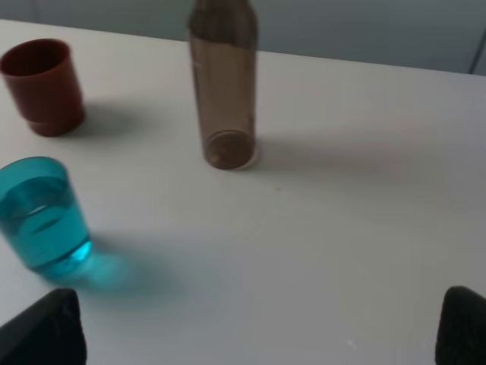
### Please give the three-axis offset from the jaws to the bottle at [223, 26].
Left by 1.1 centimetres, up by 4.5 centimetres, forward by 31.7 centimetres

